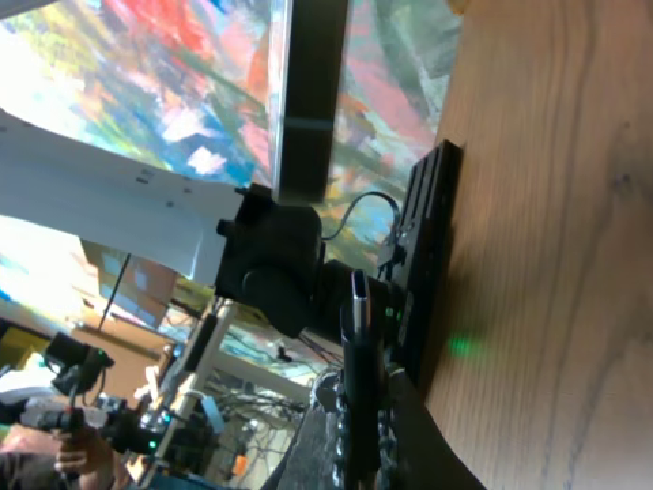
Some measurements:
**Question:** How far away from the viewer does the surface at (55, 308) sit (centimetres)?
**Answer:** 329.1 centimetres.

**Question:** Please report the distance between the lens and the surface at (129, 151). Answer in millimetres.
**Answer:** 1372 millimetres.

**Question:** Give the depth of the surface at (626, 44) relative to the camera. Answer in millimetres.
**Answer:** 286 millimetres.

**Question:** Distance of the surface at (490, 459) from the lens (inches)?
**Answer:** 9.3 inches.

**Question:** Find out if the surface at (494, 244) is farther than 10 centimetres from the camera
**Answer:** Yes.

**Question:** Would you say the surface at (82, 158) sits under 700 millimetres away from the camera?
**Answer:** Yes.

